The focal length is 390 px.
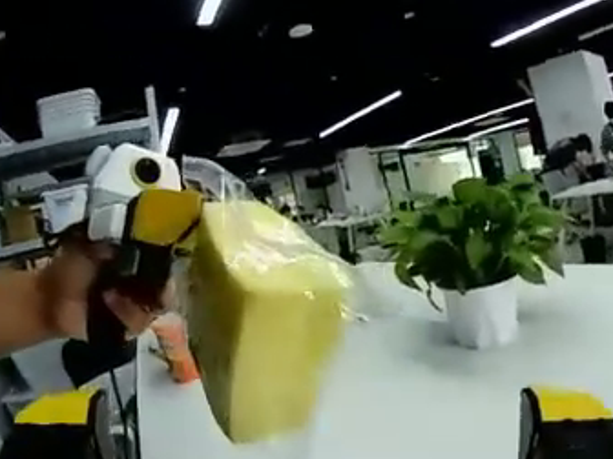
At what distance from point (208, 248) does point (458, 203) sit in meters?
0.564

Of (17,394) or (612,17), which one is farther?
(612,17)

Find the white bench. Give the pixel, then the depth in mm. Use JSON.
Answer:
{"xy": [458, 432], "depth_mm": 430}

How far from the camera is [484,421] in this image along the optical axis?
0.432m

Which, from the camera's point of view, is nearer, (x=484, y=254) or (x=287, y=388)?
(x=287, y=388)

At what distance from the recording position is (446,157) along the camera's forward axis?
212.63 inches

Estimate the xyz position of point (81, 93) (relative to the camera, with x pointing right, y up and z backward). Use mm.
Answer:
(-1446, 863, -2046)

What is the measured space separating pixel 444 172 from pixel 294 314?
5.762m

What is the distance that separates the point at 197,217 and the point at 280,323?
8.2 centimetres

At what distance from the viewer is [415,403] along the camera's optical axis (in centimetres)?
54.0

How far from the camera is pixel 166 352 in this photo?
834 millimetres

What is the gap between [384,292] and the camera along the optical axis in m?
1.249

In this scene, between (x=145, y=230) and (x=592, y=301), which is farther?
(x=592, y=301)

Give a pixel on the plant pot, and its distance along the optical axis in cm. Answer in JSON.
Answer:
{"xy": [478, 314], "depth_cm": 63.2}

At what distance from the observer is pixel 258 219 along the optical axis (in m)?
0.149

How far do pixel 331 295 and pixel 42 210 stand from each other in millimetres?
2262

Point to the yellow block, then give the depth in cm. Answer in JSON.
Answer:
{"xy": [261, 316], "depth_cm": 11.3}

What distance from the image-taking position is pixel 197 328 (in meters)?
0.153

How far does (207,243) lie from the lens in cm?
14.4

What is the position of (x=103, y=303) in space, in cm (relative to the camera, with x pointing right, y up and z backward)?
(-15.3, -5.6, -25.8)
